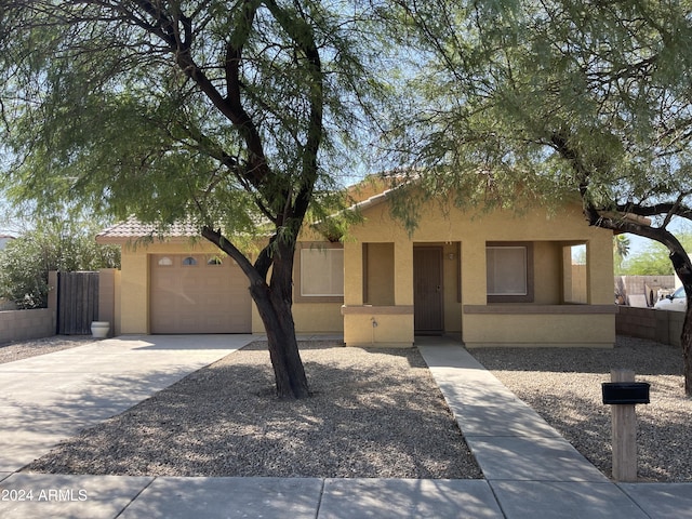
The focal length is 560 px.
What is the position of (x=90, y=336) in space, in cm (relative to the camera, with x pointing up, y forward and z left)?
(-219, 1585, 724)

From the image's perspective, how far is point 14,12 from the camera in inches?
272

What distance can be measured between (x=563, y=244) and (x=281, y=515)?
41.8ft

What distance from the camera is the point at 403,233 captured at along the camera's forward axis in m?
13.0

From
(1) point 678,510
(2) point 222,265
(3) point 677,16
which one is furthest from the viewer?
(2) point 222,265

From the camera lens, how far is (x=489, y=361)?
37.0 ft

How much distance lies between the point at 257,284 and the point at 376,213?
5712 mm

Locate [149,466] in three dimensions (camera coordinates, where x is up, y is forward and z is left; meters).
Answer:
(-2.00, 5.39, 1.89)

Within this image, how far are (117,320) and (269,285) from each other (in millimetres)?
9614

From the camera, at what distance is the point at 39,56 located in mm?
6848

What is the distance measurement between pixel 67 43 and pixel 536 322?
10756 millimetres

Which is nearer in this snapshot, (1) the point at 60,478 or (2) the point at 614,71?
(1) the point at 60,478

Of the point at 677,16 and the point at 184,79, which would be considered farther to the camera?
the point at 184,79

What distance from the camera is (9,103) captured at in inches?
300

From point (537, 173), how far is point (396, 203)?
298 cm

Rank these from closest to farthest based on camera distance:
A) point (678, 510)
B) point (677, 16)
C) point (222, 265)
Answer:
1. point (678, 510)
2. point (677, 16)
3. point (222, 265)

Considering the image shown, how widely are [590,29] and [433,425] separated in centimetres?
478

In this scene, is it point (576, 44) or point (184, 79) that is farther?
point (184, 79)

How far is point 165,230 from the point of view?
715 centimetres

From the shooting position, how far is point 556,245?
15234mm

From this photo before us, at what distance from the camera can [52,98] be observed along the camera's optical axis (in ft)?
22.7

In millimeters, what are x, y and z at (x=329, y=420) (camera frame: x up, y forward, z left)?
(-2001, 6977, 209)

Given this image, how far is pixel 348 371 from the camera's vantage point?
1031cm
